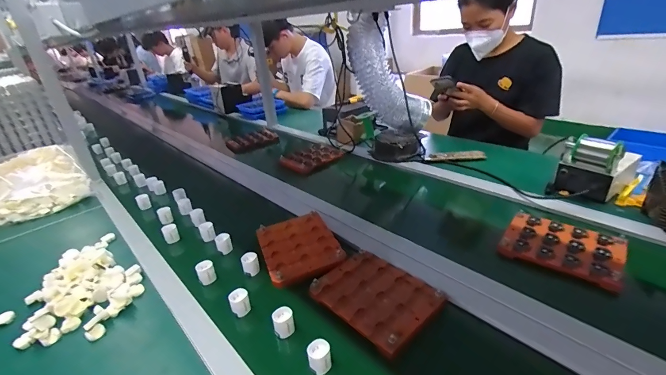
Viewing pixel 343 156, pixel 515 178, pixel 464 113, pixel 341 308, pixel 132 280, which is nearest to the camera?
pixel 341 308

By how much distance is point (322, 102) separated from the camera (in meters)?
1.89

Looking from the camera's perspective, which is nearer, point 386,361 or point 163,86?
point 386,361

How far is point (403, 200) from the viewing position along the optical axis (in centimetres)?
119.3

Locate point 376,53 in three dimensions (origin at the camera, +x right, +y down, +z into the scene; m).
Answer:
(0.130, -0.402, 0.999)

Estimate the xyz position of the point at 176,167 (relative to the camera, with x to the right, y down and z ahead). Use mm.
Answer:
(-518, -66, 1102)

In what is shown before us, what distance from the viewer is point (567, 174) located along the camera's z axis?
79.5cm

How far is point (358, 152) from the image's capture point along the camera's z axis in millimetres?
1159

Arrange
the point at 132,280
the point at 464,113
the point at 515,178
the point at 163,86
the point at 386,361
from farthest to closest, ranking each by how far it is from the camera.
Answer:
the point at 163,86
the point at 464,113
the point at 515,178
the point at 132,280
the point at 386,361

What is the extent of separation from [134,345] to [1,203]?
0.68 metres

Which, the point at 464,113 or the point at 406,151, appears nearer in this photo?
the point at 406,151

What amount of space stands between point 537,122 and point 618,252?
0.60 m

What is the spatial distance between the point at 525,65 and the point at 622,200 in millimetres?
578

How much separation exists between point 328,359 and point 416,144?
0.77 metres

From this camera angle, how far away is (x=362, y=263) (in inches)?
25.35

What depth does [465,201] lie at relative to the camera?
1.53 m

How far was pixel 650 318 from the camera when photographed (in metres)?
0.70

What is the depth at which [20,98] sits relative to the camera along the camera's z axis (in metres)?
1.11

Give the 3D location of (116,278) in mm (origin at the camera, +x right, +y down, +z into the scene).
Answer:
(-404, 169, 622)

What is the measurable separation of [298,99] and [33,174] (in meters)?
1.15

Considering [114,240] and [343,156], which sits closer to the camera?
[114,240]

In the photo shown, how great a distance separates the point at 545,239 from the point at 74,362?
0.82m

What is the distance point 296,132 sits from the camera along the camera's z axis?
159.7 centimetres
